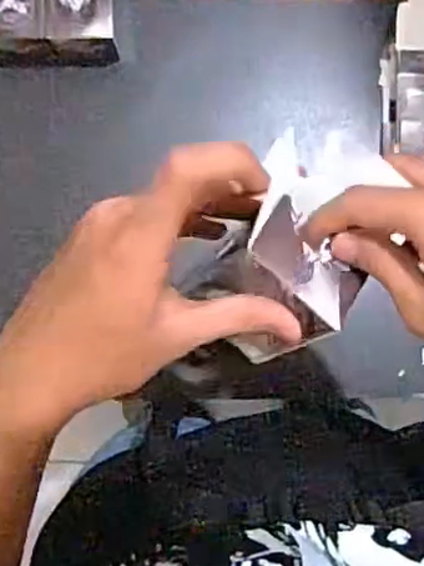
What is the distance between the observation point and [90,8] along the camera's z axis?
66.6cm

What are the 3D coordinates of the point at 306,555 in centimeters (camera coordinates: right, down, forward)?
(4.5, 12.8, 35.0)

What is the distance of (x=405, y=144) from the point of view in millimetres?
698

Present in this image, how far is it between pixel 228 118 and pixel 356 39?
0.491 ft

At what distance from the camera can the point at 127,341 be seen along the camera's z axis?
1.096 feet

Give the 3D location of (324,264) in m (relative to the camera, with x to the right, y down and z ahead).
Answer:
(0.055, -0.009, 0.354)

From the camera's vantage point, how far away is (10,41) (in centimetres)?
68.2

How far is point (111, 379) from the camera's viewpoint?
34.2 cm

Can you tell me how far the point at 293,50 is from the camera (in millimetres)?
743

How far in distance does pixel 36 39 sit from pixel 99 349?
43.6 cm

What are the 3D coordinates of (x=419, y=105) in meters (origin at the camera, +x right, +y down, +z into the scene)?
(0.199, -0.170, 0.696)

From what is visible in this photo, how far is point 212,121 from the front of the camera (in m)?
0.770

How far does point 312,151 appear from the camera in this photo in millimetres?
747

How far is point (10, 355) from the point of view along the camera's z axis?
13.61 inches

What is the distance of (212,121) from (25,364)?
48.0cm
